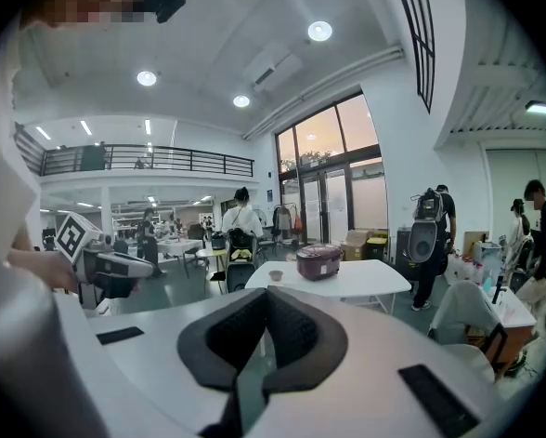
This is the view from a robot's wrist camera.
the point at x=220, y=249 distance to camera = 2.14 m
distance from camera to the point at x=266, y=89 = 3.49 m
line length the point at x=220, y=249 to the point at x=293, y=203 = 3.10 m
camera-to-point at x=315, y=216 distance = 4.21 m
